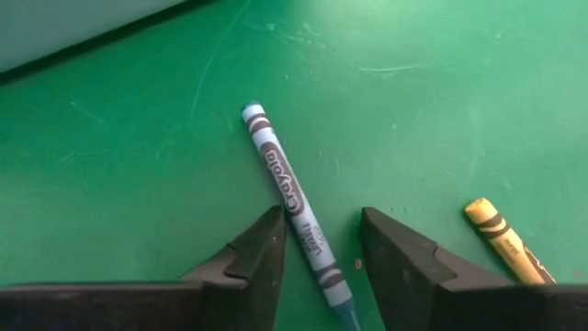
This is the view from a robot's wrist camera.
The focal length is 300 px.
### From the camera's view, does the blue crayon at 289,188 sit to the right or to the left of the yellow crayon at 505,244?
Left.

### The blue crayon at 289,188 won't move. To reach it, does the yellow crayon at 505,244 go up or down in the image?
Up.

